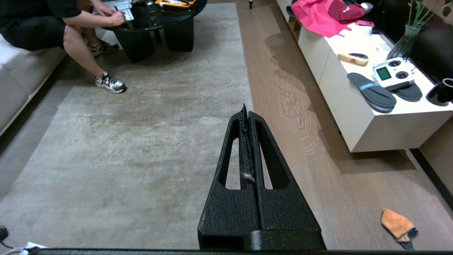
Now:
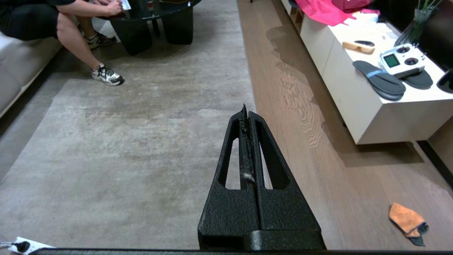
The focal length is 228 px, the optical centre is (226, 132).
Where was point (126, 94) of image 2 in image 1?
[129, 102]
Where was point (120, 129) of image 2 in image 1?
[124, 137]
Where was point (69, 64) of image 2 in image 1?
[73, 71]
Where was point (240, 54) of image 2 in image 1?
[240, 62]
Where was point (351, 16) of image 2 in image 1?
[346, 27]
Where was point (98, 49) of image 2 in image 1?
[101, 56]
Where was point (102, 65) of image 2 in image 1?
[105, 73]
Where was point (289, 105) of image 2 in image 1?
[287, 113]
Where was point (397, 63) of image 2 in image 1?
[389, 76]
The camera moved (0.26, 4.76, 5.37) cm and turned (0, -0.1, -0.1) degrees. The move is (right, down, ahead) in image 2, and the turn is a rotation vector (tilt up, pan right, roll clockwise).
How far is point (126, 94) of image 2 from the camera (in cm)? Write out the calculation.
Match in image 1: (129, 102)
Lens distortion: small
Without the rotation = (129, 102) rotated by (0, 0.1, 0.1) degrees = (130, 102)
Disparity in y = 102 - 94 = 8 px, too small to triangulate
Depth: about 165.4 cm
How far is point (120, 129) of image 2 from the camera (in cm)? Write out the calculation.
Match in image 1: (124, 137)
Lens distortion: small
Without the rotation = (124, 137) rotated by (0, 0.1, 0.1) degrees = (124, 137)
Disparity in y = 137 - 129 = 8 px, too small to triangulate
Depth: about 144.0 cm
